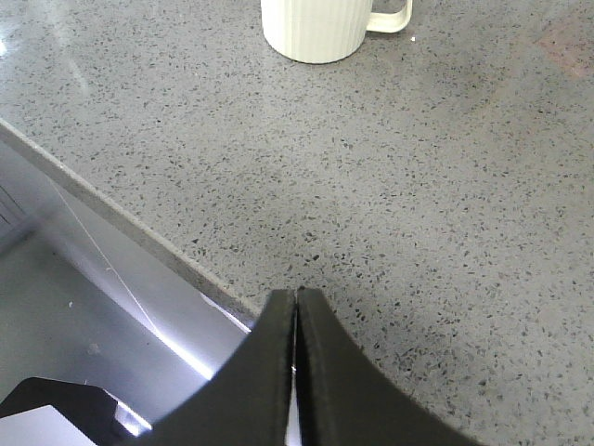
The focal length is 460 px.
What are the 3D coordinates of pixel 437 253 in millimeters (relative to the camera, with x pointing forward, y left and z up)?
(246, -77, -22)

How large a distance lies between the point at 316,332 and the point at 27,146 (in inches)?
10.30

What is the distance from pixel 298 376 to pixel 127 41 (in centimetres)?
30.2

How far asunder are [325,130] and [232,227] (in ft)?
0.296

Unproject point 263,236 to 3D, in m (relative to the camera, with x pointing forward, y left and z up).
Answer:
(0.248, 0.017, -0.013)

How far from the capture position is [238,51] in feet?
1.072

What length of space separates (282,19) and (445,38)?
0.419ft

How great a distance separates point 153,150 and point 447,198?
177 mm

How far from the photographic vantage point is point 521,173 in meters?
0.279

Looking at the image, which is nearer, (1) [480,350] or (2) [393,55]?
(1) [480,350]

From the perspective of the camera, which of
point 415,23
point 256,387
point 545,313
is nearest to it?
point 256,387

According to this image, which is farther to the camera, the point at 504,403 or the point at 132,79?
the point at 132,79

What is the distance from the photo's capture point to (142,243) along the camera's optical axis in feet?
0.878

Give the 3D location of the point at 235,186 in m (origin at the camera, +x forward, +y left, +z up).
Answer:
(0.265, 0.034, 0.015)

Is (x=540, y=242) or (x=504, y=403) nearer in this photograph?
(x=504, y=403)

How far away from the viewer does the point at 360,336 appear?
0.726 feet

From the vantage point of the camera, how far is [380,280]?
0.237 meters

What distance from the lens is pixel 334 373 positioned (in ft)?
0.246

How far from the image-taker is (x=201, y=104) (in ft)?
0.982

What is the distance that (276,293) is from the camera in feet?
0.363

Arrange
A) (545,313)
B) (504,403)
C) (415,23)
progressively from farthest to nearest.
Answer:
1. (415,23)
2. (545,313)
3. (504,403)

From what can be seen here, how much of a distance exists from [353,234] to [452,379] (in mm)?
85

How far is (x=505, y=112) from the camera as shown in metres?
0.305
